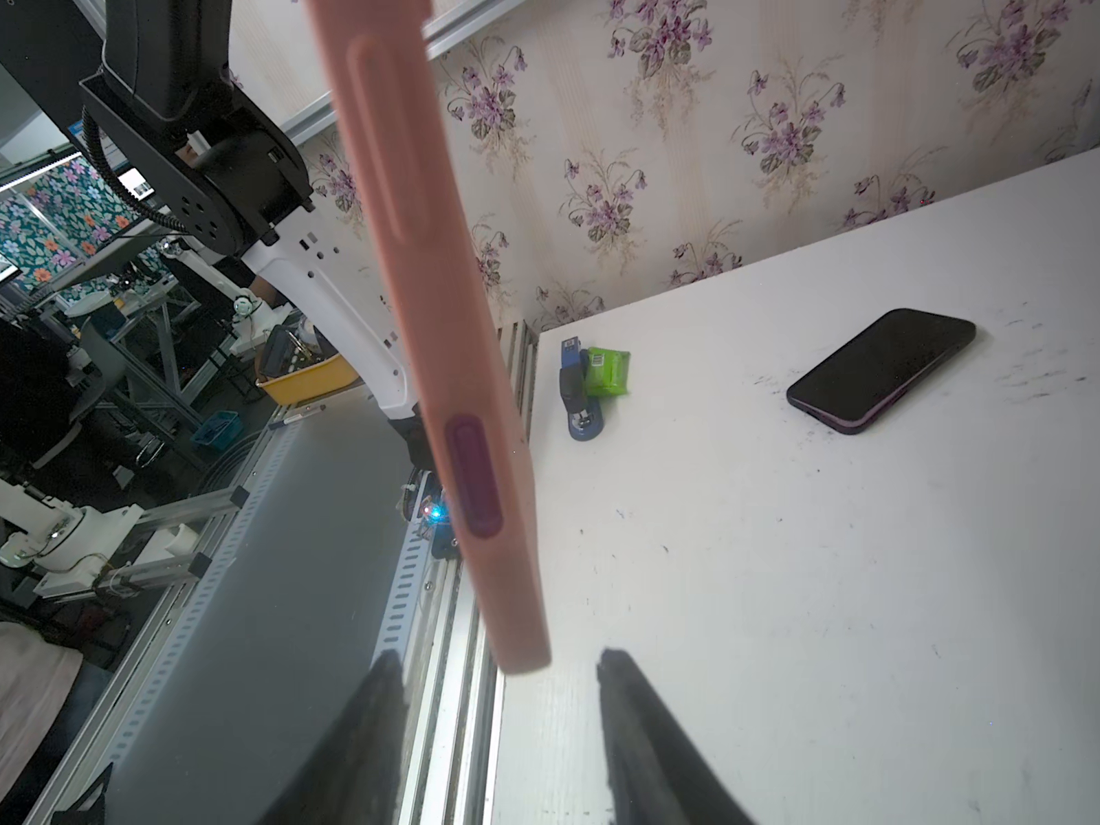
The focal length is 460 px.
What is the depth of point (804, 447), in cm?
42.2
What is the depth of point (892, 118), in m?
0.559
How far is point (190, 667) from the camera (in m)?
0.587
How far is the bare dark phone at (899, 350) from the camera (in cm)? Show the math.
True size ≈ 15.7 cm
Opposite edges: (814, 417), (946, 315)
Apparent size = sqrt((946 - 814)^2 + (417 - 315)^2) = 167 px
Depth = focal length * true size / apparent size = 460 * 15.7 / 167 = 43.2 cm
